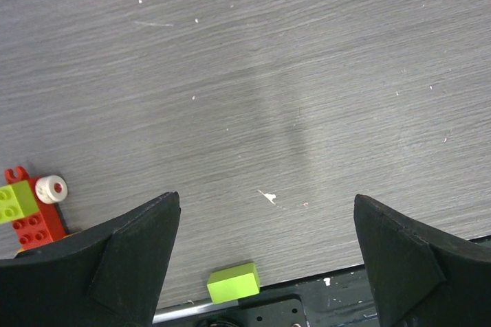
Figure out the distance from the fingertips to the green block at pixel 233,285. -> 19 cm.
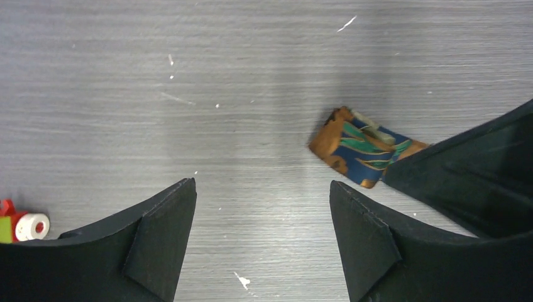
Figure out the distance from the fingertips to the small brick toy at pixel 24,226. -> 26 cm.
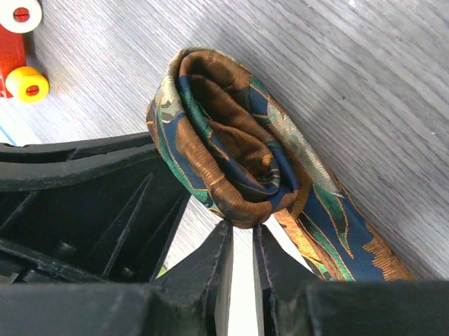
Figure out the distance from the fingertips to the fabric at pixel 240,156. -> 4 cm.
